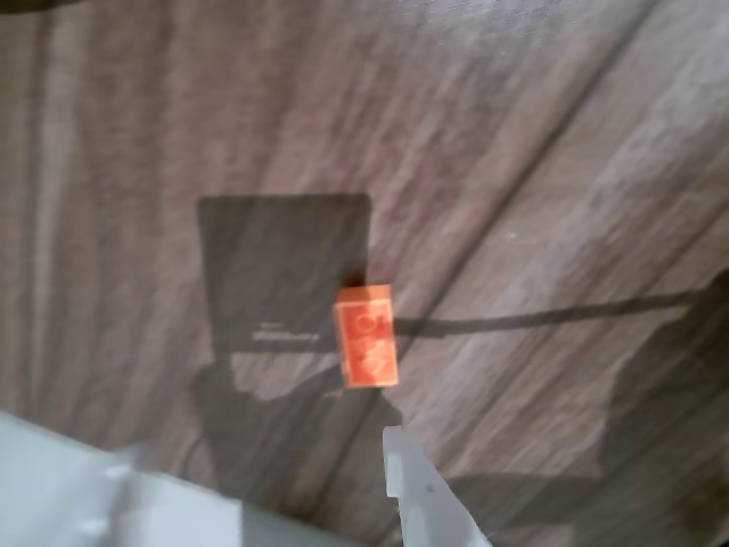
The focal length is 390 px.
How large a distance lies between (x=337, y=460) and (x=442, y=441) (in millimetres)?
47

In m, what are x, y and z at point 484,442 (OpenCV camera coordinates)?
(0.061, 0.058, 0.161)

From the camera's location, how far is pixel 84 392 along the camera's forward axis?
7.29 inches

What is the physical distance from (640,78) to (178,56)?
12.5 cm

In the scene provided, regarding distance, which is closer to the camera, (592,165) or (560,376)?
(592,165)

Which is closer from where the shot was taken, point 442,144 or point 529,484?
point 442,144

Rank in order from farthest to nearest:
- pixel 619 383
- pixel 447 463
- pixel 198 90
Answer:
1. pixel 447 463
2. pixel 619 383
3. pixel 198 90

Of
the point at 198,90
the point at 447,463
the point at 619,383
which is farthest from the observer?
the point at 447,463

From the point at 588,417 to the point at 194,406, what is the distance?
16.0 cm

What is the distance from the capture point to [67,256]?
0.153 m

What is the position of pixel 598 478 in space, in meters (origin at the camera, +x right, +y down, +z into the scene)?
(0.110, 0.074, 0.164)

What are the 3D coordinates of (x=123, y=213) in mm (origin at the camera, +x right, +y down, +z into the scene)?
(-74, -30, 140)

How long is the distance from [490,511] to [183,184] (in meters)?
0.186

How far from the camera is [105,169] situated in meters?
0.134

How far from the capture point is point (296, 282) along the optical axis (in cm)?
14.0

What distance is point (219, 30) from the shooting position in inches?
4.33

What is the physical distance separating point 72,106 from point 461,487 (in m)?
0.206

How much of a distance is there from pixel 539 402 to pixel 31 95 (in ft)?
0.672

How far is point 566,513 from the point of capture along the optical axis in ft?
0.577

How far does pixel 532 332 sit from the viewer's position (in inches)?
5.33

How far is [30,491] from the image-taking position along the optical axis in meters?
0.200

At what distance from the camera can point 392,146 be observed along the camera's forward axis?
116 mm

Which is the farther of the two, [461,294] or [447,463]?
[447,463]
